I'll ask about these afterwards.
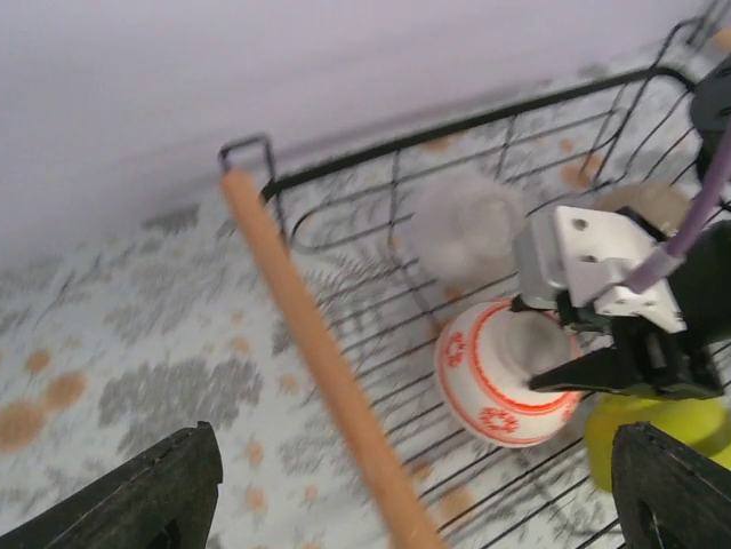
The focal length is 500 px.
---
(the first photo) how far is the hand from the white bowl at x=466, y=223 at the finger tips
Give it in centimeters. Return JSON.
{"answer_cm": 34.8}
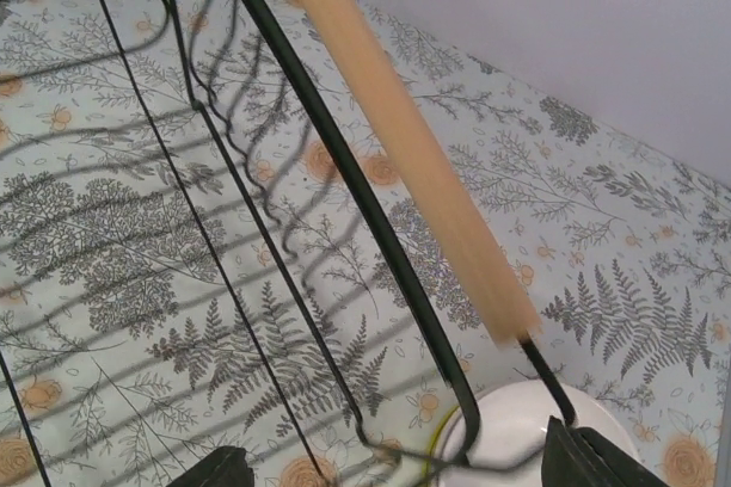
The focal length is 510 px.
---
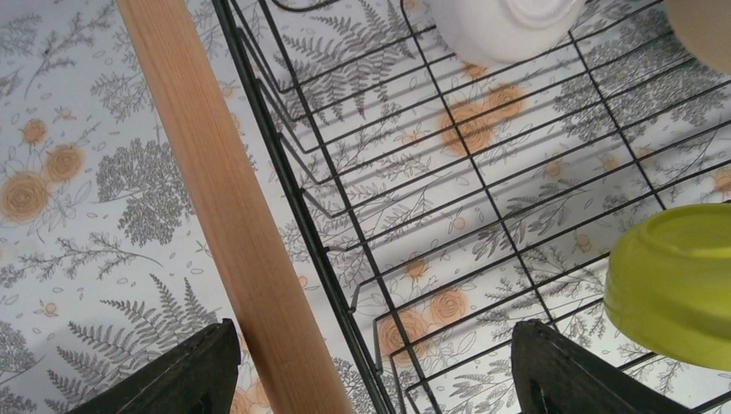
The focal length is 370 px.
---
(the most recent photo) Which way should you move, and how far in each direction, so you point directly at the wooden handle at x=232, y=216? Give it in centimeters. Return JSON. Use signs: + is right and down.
{"right_cm": -3.8, "down_cm": -2.8}
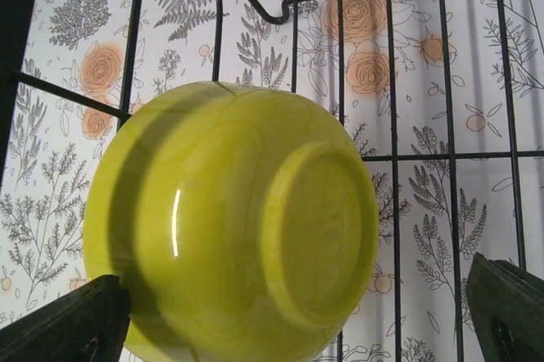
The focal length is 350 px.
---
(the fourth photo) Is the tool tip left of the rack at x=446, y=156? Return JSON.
{"answer": true}
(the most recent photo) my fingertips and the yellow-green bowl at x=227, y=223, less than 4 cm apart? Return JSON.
{"answer": true}
